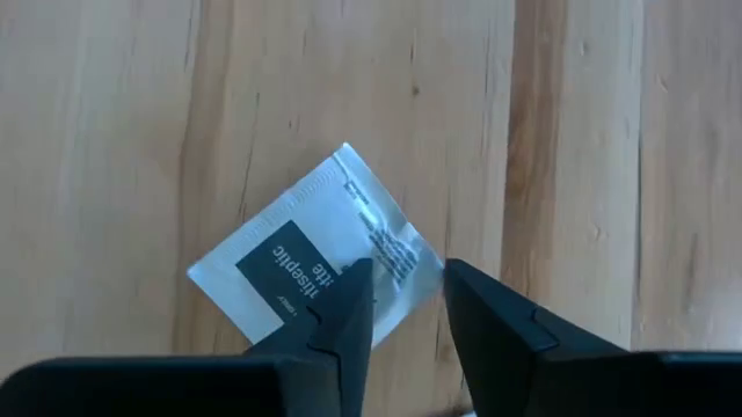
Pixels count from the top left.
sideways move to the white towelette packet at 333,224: left: 2 centimetres
